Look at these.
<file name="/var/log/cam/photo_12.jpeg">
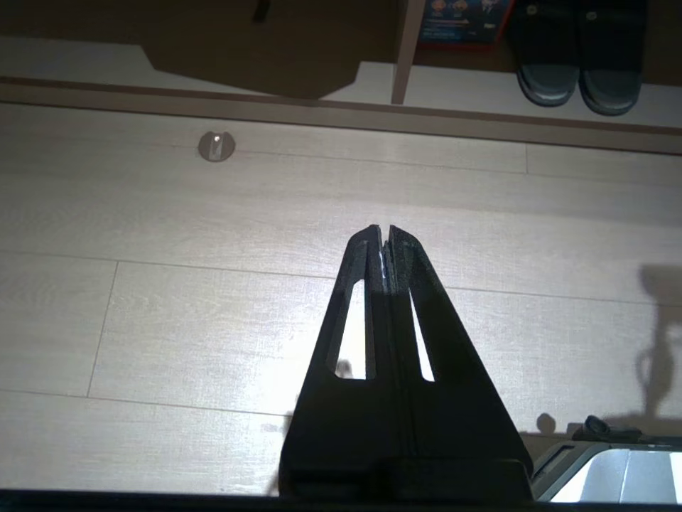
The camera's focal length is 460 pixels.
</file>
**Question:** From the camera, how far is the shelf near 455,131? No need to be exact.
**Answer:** Around 74 cm

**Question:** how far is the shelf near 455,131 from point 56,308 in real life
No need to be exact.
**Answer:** Around 66 cm

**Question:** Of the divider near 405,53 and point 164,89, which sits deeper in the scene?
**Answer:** Point 164,89

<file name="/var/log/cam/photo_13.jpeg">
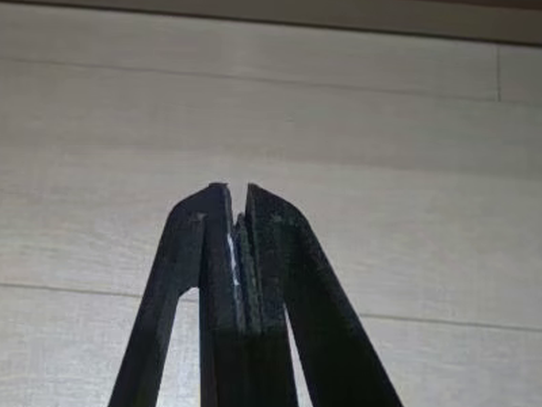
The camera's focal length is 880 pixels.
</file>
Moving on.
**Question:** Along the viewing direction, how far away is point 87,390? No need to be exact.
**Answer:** Around 65 cm

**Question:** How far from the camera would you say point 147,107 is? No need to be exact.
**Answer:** Around 74 cm

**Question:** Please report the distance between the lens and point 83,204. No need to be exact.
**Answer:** Around 70 cm

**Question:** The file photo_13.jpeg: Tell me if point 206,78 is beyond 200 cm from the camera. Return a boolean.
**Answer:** False

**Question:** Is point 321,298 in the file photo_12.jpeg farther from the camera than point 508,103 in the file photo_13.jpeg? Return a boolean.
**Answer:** False

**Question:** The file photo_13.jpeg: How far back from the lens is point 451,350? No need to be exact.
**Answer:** Around 70 cm

